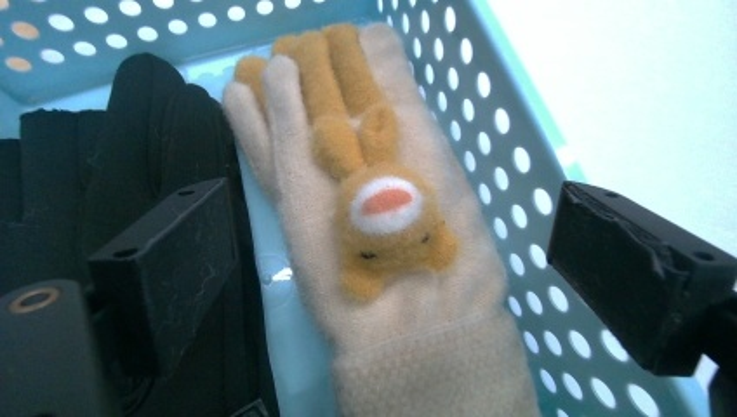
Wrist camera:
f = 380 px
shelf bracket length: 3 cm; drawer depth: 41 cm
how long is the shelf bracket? 3 cm
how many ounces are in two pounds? there are 32 ounces in two pounds.
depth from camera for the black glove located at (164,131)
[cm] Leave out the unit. 16.1
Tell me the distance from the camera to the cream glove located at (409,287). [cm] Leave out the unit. 13.4
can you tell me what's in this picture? a cream and mustard glove with a stuffed animal face on it lies next to dark handwear in a light blue basket, with black gripper jaws at the sides.
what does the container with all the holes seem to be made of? plastic
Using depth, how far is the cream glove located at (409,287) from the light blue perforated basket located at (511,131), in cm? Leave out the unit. 6.4
